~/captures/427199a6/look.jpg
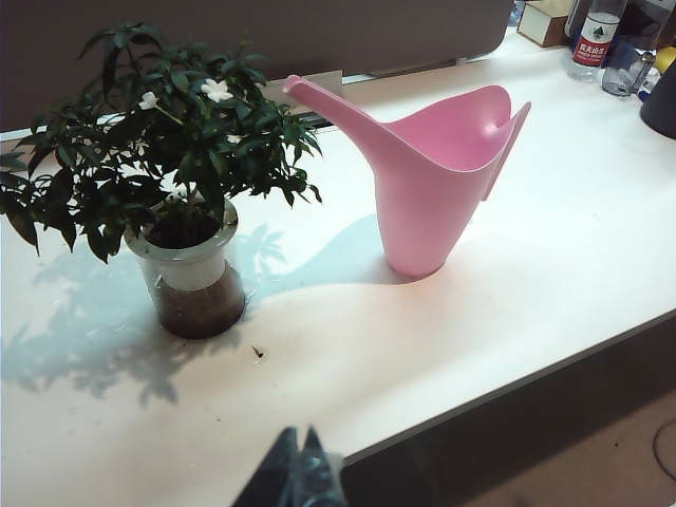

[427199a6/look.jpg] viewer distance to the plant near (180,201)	0.490 m
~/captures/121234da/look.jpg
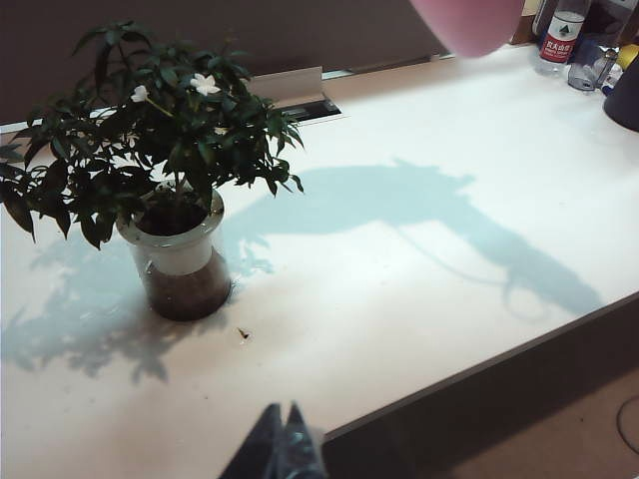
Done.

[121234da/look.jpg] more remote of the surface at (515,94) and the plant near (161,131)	the surface at (515,94)
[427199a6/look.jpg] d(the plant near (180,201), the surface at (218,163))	0.158 m
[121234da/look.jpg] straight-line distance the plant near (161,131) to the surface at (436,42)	0.883 m
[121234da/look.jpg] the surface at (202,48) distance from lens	0.823 m
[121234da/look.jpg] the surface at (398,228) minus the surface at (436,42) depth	-0.371 m
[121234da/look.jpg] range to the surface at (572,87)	1.050 m
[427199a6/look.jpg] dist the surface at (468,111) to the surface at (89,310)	0.513 m
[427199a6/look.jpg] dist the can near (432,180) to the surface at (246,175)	0.195 m
